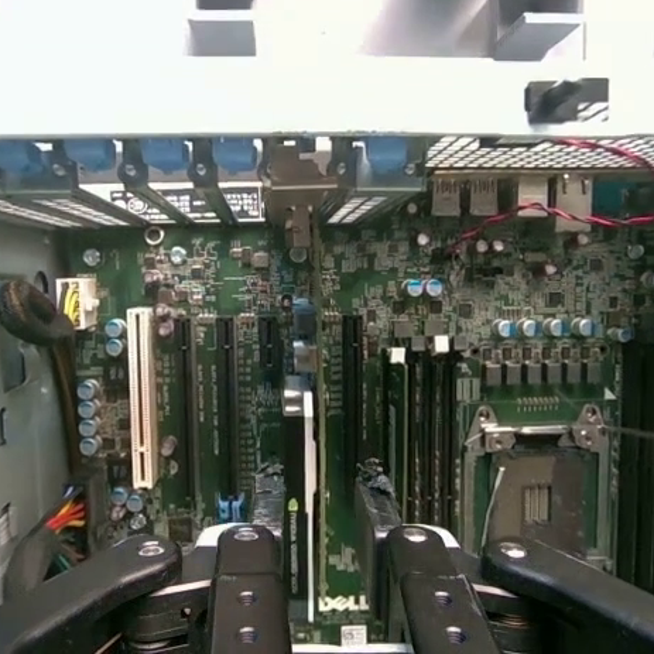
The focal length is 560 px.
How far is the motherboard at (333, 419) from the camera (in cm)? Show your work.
Physical size ≈ 28.2 cm
Opposite edges: (85, 456), (640, 374)
Size in the image = √((640 − 85)² + (456 − 374)²) = 561 px
Depth = focal length × physical size ÷ size in the image = 560 × 28.2 ÷ 561 = 28.1 cm
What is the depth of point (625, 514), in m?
0.29
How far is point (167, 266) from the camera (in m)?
0.27
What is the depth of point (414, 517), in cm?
28.0
